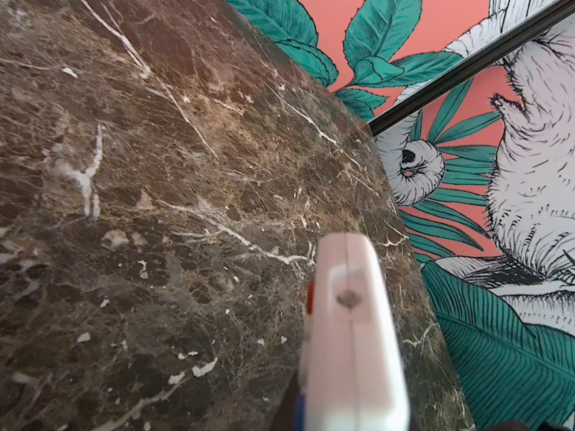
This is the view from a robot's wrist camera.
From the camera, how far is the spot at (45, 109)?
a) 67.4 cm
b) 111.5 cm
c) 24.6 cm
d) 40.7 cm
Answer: c)
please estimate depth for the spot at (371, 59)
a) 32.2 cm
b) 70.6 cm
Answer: b)
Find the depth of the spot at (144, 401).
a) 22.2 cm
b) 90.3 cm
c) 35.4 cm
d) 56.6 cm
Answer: a)
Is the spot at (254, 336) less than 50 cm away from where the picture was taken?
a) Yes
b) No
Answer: a)
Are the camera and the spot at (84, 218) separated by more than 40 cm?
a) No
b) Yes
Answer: a)
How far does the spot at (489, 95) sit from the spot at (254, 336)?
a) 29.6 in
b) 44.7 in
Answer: a)
